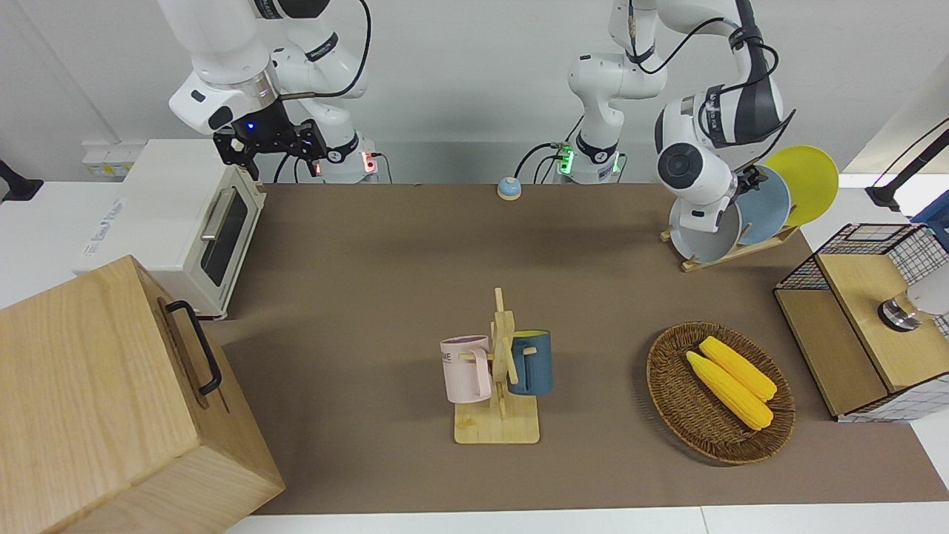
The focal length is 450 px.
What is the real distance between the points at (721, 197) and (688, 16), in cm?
31.2
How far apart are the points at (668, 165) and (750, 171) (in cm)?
25.6
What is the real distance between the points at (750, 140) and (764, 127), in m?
0.03
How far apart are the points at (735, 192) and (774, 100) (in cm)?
20.5
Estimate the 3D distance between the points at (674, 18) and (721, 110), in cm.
20.5
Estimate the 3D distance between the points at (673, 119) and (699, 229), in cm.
21.4
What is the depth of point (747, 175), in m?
0.87
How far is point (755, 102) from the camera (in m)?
0.68
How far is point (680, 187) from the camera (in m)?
0.73
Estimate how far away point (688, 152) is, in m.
0.71
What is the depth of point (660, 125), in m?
0.78
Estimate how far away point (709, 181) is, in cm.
72.7
